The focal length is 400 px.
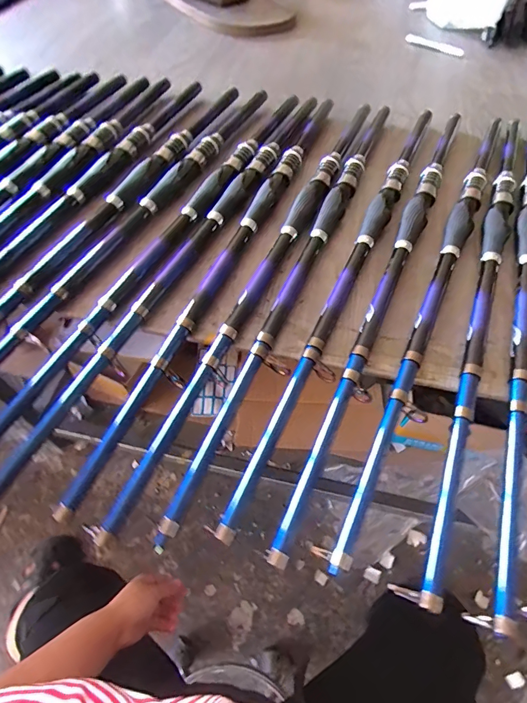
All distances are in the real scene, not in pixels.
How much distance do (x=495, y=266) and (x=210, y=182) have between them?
1.255 ft

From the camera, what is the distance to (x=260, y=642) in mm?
927

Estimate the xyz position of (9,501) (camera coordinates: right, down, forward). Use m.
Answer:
(-0.684, 0.404, 1.077)

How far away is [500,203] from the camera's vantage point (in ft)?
1.754

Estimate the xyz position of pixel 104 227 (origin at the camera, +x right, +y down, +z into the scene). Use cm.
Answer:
(-20.7, -16.2, 52.0)

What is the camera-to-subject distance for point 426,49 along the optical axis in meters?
0.833

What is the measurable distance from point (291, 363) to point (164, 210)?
293 mm

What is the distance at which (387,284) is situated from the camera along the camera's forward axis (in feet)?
1.520

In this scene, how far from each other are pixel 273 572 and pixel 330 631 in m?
0.180

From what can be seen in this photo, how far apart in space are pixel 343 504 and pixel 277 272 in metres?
0.809

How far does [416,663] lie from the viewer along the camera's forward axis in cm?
55.1

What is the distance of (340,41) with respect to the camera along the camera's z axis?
34.53 inches

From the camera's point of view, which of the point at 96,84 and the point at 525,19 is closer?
the point at 96,84

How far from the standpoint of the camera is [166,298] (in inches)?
18.08

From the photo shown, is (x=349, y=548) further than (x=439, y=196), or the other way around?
(x=349, y=548)

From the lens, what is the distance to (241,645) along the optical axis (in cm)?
92.8

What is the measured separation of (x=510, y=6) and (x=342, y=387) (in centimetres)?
96.6

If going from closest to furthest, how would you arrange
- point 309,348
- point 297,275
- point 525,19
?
point 309,348 < point 297,275 < point 525,19

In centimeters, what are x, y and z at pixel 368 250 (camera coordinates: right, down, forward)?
(13.1, -12.6, 49.9)

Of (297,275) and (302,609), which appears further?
(302,609)

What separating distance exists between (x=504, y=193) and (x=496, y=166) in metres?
0.068

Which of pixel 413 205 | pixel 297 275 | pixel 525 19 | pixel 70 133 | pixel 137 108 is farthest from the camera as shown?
pixel 525 19

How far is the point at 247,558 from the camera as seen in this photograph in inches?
40.32
